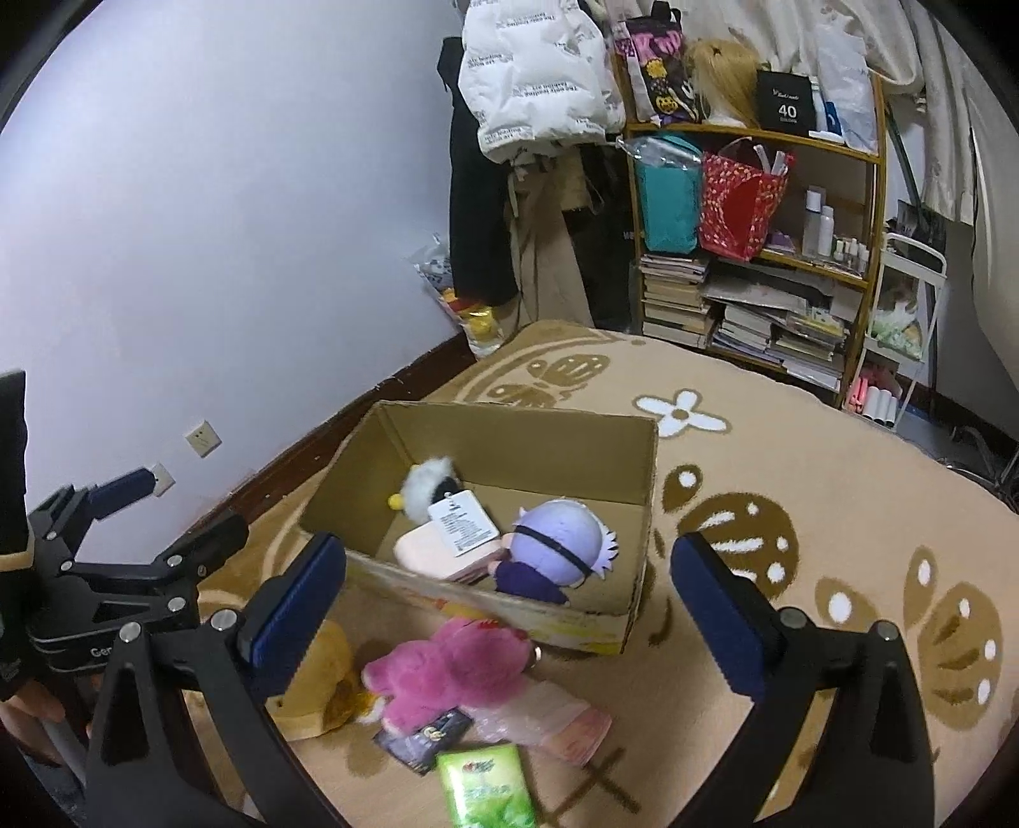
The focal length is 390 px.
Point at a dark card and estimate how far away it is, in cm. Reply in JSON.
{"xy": [424, 739], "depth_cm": 20.3}
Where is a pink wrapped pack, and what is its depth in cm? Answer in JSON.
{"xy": [555, 717], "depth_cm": 20.7}
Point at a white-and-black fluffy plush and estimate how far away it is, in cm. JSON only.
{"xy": [430, 488], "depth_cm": 34.3}
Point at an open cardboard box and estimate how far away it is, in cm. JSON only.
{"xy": [510, 440], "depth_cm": 32.3}
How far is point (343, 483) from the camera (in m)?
0.305
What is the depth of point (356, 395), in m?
1.236
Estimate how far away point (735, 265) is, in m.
0.902
